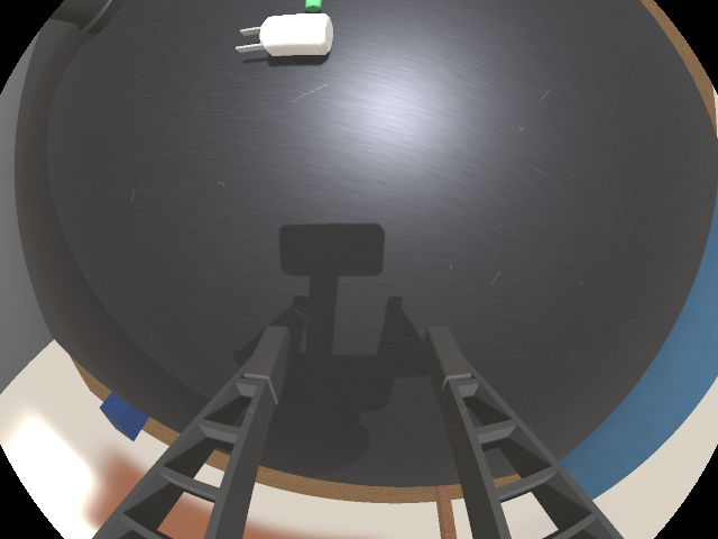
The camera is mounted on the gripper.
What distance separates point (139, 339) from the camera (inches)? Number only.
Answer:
8.0
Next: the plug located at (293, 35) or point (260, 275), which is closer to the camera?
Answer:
plug located at (293, 35)
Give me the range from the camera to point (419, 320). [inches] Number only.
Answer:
6.8
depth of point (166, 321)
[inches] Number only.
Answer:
7.4
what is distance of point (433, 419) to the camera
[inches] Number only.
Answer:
8.9
